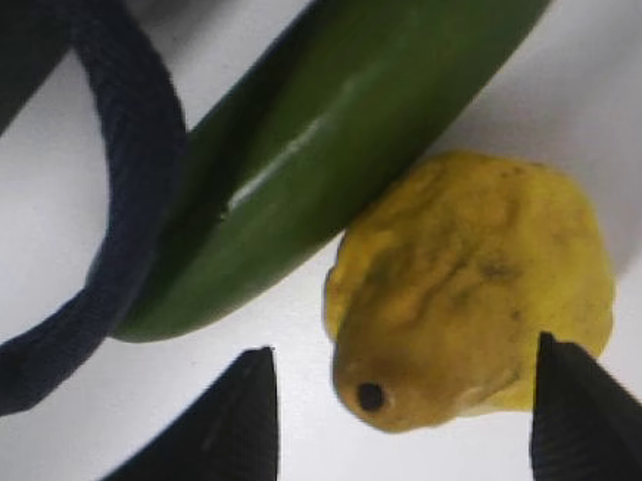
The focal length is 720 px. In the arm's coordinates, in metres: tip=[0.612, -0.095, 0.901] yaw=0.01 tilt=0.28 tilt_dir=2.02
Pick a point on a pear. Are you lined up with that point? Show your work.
Pear: pixel (477, 290)
Where the gripper would land: (415, 360)
Error right in the picture ≈ 0.011 m
Error up in the picture ≈ 0.012 m
Picture right, in the arm's axes = (cos(yaw), sin(yaw)) = (cos(0.01), sin(0.01)) = (1.000, 0.010)
Picture up, in the arm's axes = (-sin(yaw), cos(yaw)) = (-0.010, 1.000)
Move = error right × picture right + error up × picture up = 0.011 × (1.000, 0.010) + 0.012 × (-0.010, 1.000) = (0.011, 0.012) m
Target = tip + move = (0.612, -0.095) + (0.011, 0.012) = (0.623, -0.083) m
Length of the move = √(0.011² + 0.012²) = 0.016 m
Lined up (within 0.02 m)? 0.016 < 0.02, so yes
